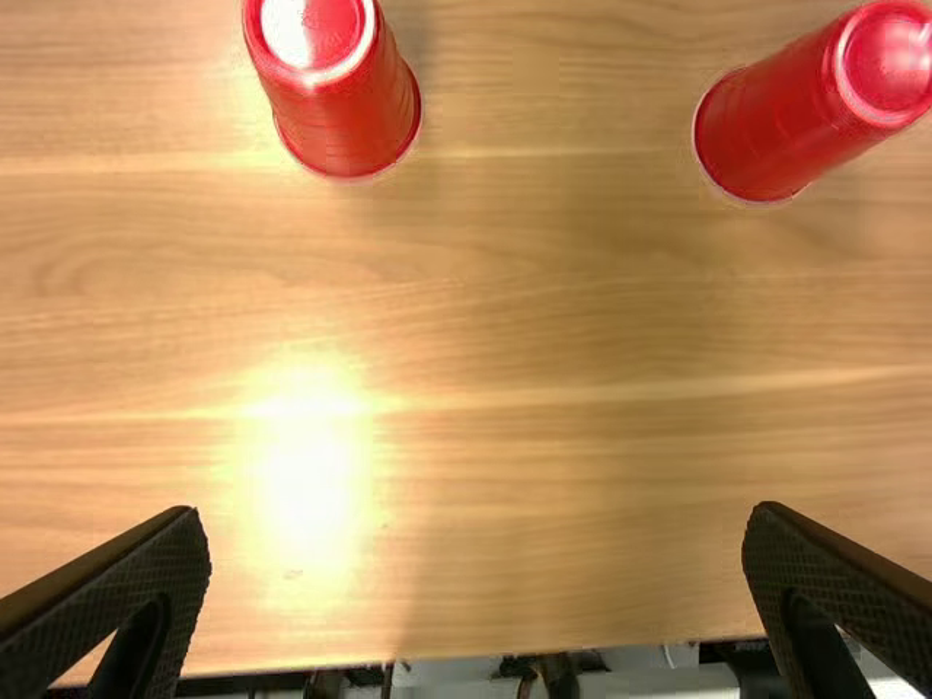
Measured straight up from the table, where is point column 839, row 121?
about 10.3 cm

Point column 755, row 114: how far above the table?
about 6.0 cm

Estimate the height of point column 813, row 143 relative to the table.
about 8.1 cm

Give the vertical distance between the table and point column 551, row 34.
about 0.0 cm

